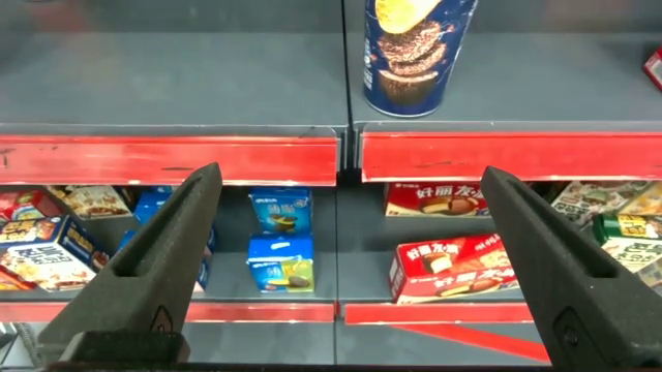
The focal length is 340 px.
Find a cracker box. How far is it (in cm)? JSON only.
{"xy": [447, 268], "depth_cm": 49.4}
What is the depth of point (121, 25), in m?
0.355
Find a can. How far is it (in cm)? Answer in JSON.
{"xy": [415, 27], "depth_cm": 20.6}
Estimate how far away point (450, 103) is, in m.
0.267
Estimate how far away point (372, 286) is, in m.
0.592
